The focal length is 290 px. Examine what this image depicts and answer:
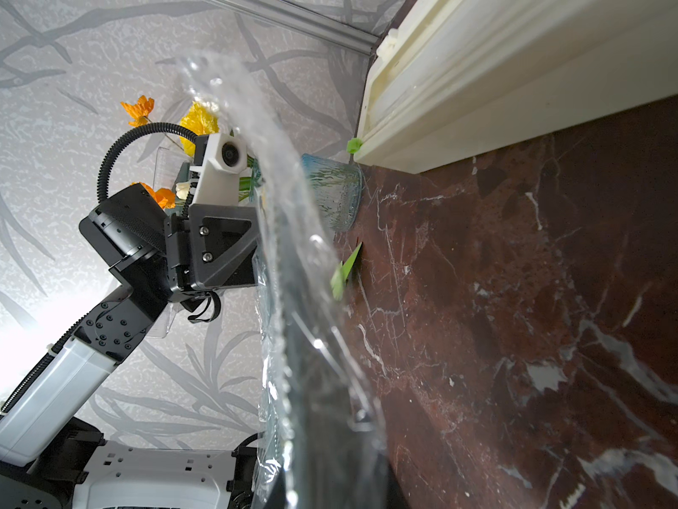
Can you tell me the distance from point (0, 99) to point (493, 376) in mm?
896

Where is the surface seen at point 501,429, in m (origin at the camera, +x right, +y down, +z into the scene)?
(0.100, 0.101, 0.177)

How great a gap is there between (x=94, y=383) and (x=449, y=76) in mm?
413

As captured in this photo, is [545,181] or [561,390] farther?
[545,181]

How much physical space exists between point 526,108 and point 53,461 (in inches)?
22.77

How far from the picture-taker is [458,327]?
22.8cm

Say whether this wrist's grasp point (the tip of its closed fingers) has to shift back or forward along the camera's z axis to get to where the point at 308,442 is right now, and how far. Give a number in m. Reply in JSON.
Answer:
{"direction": "back", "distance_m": 0.024}

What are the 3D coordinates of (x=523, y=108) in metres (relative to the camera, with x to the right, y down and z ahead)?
(0.095, -0.070, 0.150)

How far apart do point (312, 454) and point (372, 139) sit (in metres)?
0.235

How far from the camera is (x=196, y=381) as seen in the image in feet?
2.389

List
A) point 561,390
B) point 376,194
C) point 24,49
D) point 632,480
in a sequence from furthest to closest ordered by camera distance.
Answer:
point 24,49
point 376,194
point 561,390
point 632,480

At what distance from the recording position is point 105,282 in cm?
63.5

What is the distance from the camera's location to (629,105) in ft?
0.440

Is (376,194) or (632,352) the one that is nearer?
(632,352)

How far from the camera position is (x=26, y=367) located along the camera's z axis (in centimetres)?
63.3

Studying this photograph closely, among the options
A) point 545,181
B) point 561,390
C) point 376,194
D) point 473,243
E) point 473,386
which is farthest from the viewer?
point 376,194

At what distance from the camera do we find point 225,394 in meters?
0.753

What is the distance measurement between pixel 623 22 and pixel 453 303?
18.1cm

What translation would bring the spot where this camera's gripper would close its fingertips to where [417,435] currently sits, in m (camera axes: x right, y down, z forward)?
(0.072, 0.100, 0.162)

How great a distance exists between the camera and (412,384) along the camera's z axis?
0.276 metres

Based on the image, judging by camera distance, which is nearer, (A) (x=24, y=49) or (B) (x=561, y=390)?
(B) (x=561, y=390)

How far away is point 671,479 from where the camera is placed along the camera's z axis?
0.108 metres

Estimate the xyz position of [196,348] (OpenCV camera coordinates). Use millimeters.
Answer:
(-361, 220, 712)

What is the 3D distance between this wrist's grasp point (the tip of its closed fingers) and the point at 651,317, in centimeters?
13.5

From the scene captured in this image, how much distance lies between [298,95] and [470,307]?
23.54 inches

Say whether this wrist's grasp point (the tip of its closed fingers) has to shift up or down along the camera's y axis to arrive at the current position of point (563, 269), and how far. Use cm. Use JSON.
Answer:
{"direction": "up", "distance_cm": 4.4}

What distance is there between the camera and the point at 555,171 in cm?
17.0
